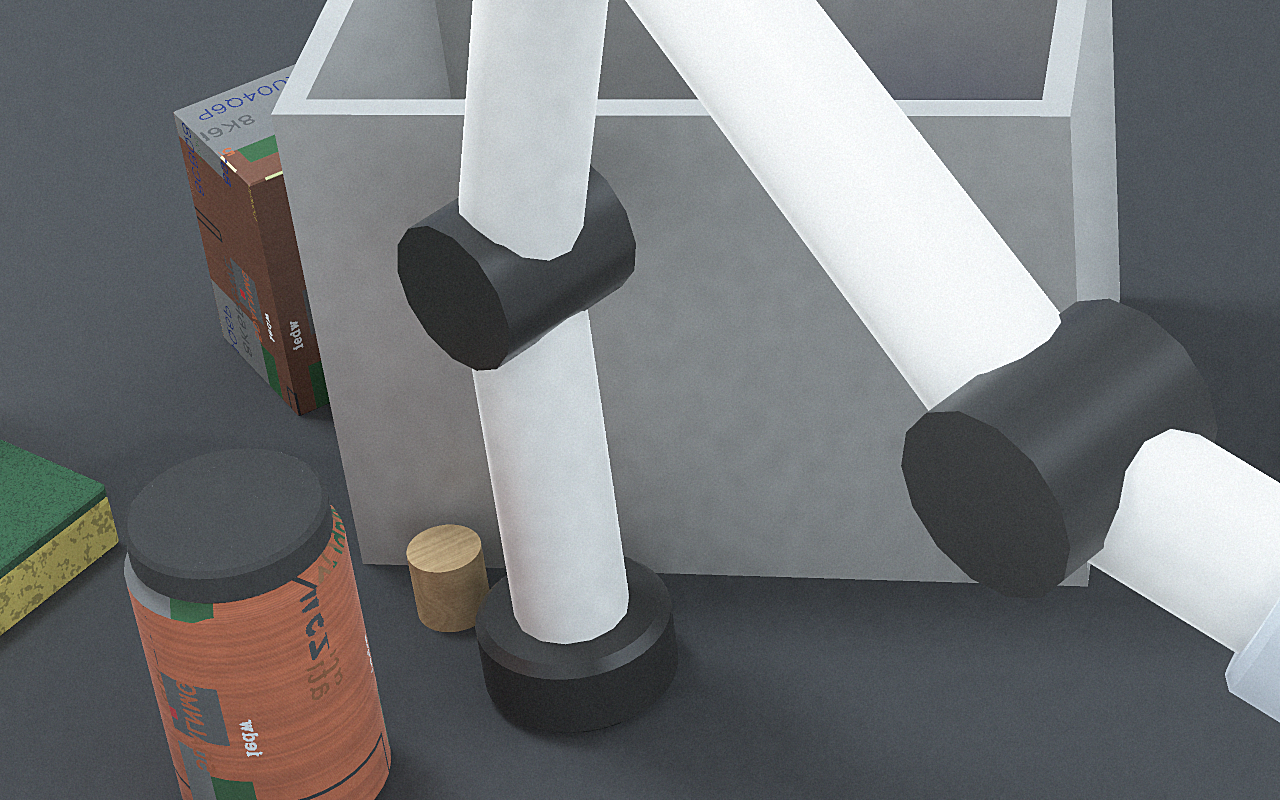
[INFO] range the spot at <388, 555> to the jar at <255, 631>: 0.2 m
[INFO] viewer distance to the cylinder at <447, 576>: 1.3 m
[INFO] point-to-point distance the spot at <1030, 635>–the cylinder at <447, 576>: 0.2 m
[INFO] farther target (the jar at <255, 631>, the spot at <248, 76>): the spot at <248, 76>
[INFO] foreground pick, the spot at <1200, 165> vs the spot at <769, 558>: the spot at <769, 558>
[INFO] camera depth of the spot at <1030, 635>: 1.3 m
